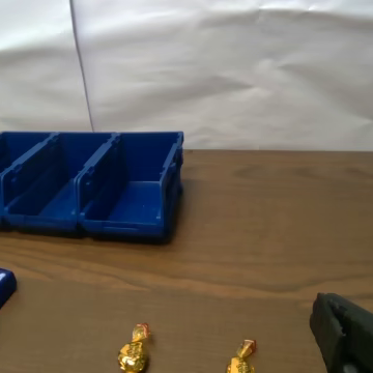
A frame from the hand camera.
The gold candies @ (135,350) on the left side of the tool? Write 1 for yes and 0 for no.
1
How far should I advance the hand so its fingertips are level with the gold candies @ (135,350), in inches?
3.8 inches
